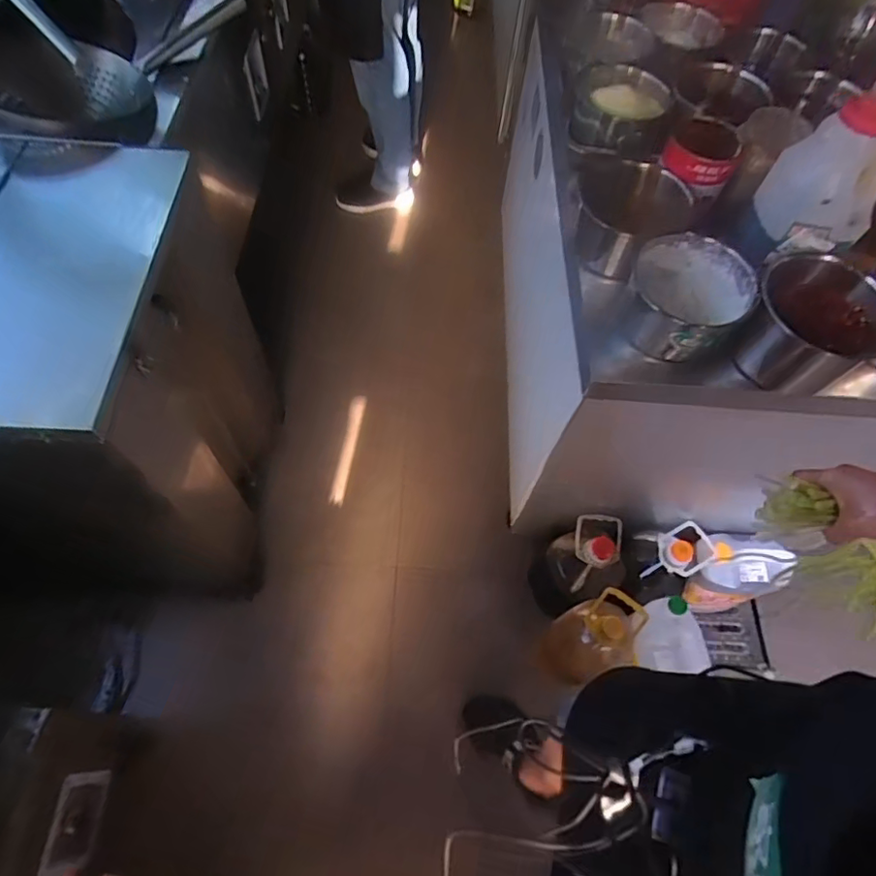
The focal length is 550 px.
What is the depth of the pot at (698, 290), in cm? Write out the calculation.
Edges: (629, 303), (756, 302)
Physical size ~ 17.1 cm
Size in pixels = sqrt((756 - 629)**2 + (303 - 302)**2) = 127 px
Depth = focal length * physical size / size in pixels = 550 * 17.1 / 127 = 74.1 cm
